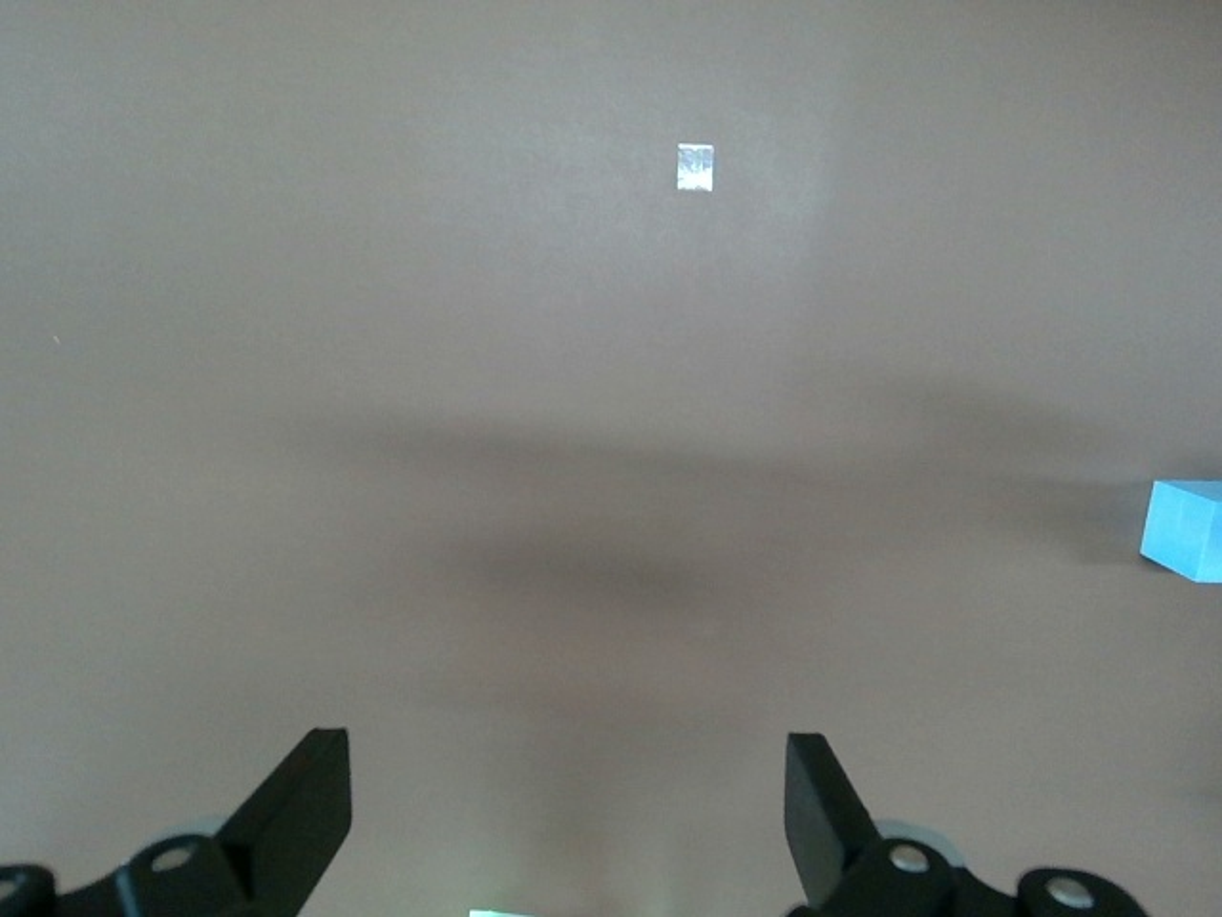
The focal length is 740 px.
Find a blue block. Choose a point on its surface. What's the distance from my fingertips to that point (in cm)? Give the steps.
Where the fingertips would meet: pixel (570, 746), depth ~ 16.4 cm
Blue block: pixel (1184, 530), depth ~ 53.7 cm
Forward = object depth - fingertip depth = 53.7 - 16.4 = 37.3 cm
Right of the fingertips ~ 42.7 cm
Down from the fingertips ~ -1.6 cm
Total distance = sqrt(forward**2 + right**2 + down**2) = sqrt(37.3**2 + 42.7**2 + (-1.6)**2) = 56.7 cm
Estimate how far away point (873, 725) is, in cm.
61.7
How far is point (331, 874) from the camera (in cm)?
65.5
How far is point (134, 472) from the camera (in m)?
0.558
